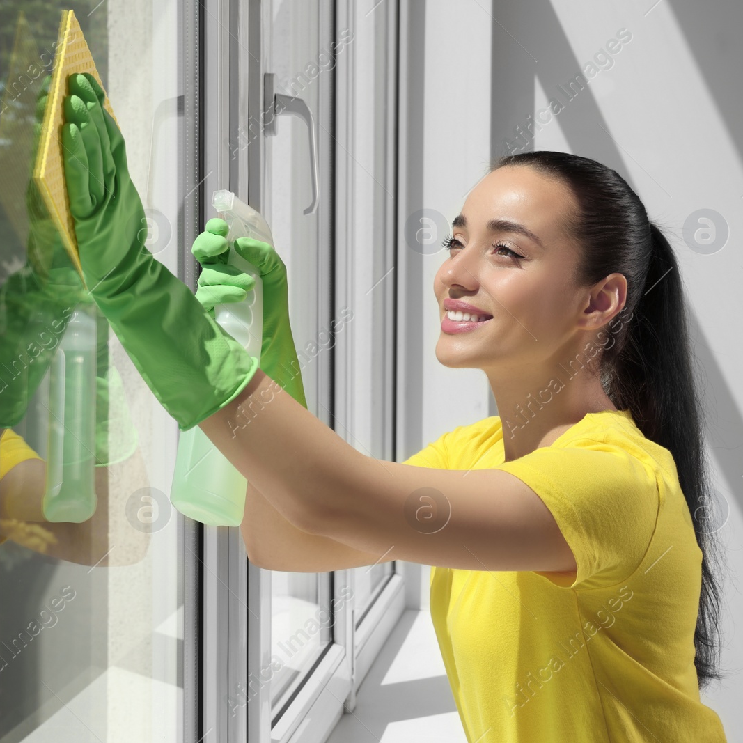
[request] Is the spray bottle near [195, 451] more than 12 centimetres in width?
A) Yes
B) No
[reply] B) No
[request] For the log: distance between the spray bottle near [195, 451] and the t-shirt sleeve near [594, 506]?
A) 150.9 centimetres
B) 30.5 centimetres
C) 88.5 centimetres
D) 52.0 centimetres
[reply] B) 30.5 centimetres
[request] From where this photo was taken, how far away is the t-shirt sleeve near [594, 506]?
A) 83.0 centimetres
B) 28.0 centimetres
C) 48.3 centimetres
[reply] A) 83.0 centimetres
